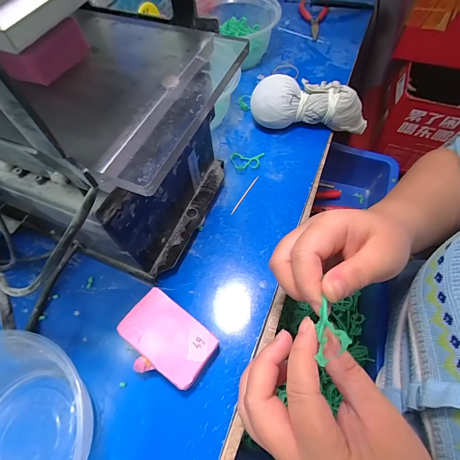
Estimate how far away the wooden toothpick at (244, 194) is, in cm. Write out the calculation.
Edge pixels: (258, 176), (230, 215)
Physical size ≈ 5.3 cm
Apparent size = √((258 - 230)² + (215 - 176)²) = 48 px
Focal length ≈ 280 px
Depth = focal length · physical size / apparent size = 280 · 5.3 / 48 = 30.9 cm
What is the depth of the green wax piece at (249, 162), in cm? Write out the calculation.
Edge pixels: (230, 156), (264, 156)
Physical size ≈ 4.1 cm
Apparent size = 264 - 230 = 34 px
Depth = focal length · physical size / apparent size = 280 · 4.1 / 34 = 33.8 cm
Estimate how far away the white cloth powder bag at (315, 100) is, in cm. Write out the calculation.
Edge pixels: (249, 101), (362, 107)
Physical size ≈ 13.9 cm
Apparent size = √((362 - 249)² + (107 - 101)²) = 113 px
Depth = focal length · physical size / apparent size = 280 · 13.9 / 113 = 34.4 cm
